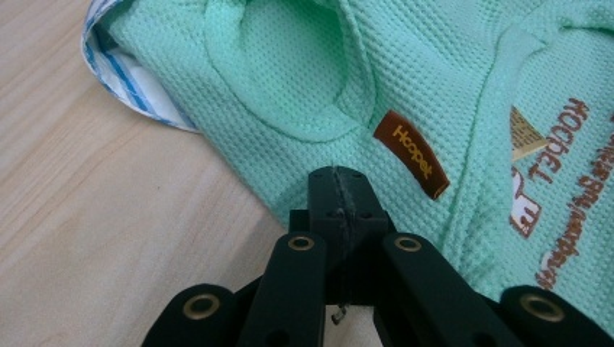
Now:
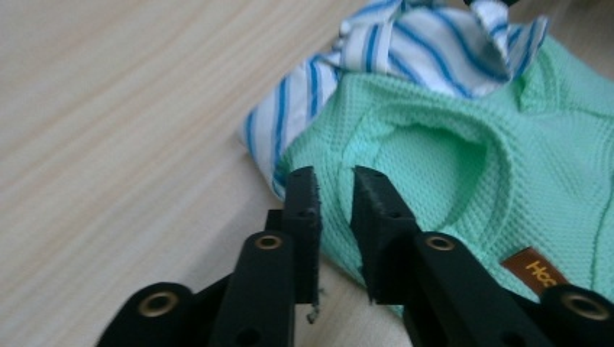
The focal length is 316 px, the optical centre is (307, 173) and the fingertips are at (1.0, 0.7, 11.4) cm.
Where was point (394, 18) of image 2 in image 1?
out of view
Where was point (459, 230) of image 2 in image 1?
[340, 107]
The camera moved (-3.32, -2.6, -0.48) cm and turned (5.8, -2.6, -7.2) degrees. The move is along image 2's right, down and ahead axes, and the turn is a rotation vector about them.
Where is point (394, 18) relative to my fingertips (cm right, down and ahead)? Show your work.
Match in image 1: out of view, so can't triangulate
Depth by eye ≈ 14.1 cm
Right of the camera = (x - centre x) * depth / focal length = (394 - 307) * 14.1 / 316 = 3.9 cm
Down from the camera = (y - centre y) * depth / focal length = (18 - 173) * 14.1 / 316 = -6.9 cm
From the fingertips = (right, down, depth) - fingertips = (3.9, -6.9, 14.1) - (1.0, 0.7, 11.4) = (2.9, -7.6, 2.7) cm
Between the fingers? no
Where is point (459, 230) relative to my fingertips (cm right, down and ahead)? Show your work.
Match in image 1: (340, 107)
Lens distortion: small
Without the rotation = (340, 107) rotated by (-5.8, 2.6, 7.2) degrees = (360, 145)
Shift in x = 360 - 459 = -99 px
Pixels from centre = 360 - 307 = 53 px
Depth = (focal length * move right - pixels from centre * move ahead) / shift = (316 * (-3.32) - 53 * (-0.48)) / (-99) = (-1049.12 - (-25.44)) / (-99) = -1023.68 / (-99) = 10.3 cm
Right of the camera = (x - centre x) * depth / focal length = (459 - 307) * 10.3 / 316 = 5.0 cm
Down from the camera = (y - centre y) * depth / focal length = (230 - 173) * 10.3 / 316 = 1.9 cm
From the fingertips = (right, down, depth) - fingertips = (5.0, 1.9, 10.3) - (1.0, 0.7, 11.4) = (4.0, 1.2, -1.1) cm
Between the fingers? maybe
